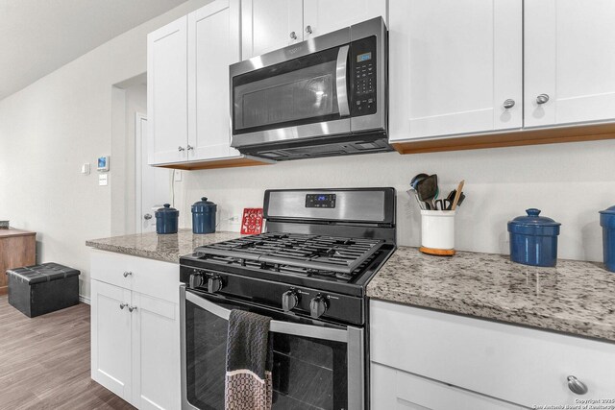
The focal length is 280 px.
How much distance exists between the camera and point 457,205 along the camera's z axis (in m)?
1.25

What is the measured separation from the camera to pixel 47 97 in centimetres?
368

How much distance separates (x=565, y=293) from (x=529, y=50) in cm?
78

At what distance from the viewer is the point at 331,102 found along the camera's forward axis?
1204 millimetres

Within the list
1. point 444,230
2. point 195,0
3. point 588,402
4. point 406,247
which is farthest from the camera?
point 195,0

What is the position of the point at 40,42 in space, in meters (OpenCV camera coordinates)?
(-2.80, -1.71, 2.90)

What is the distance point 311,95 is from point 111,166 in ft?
8.63

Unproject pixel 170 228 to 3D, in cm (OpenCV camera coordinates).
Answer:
(-96, 16, 193)

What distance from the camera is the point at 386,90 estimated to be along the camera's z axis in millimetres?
1151

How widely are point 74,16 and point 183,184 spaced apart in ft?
6.12

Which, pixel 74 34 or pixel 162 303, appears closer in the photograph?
pixel 162 303

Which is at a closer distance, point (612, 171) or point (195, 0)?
point (612, 171)

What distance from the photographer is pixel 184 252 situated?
4.26ft

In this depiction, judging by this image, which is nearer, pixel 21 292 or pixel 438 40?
pixel 438 40

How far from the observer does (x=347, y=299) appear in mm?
808

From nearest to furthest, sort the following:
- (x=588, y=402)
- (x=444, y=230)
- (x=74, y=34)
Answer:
1. (x=588, y=402)
2. (x=444, y=230)
3. (x=74, y=34)

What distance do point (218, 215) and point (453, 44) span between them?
171cm

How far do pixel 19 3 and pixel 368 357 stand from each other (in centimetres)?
366

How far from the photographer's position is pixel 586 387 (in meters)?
0.58

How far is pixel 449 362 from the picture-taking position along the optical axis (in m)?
0.71

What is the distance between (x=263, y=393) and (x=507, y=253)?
3.71ft

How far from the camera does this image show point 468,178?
1.27 metres

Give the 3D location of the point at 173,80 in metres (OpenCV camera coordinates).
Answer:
(-0.87, -0.81, 1.80)
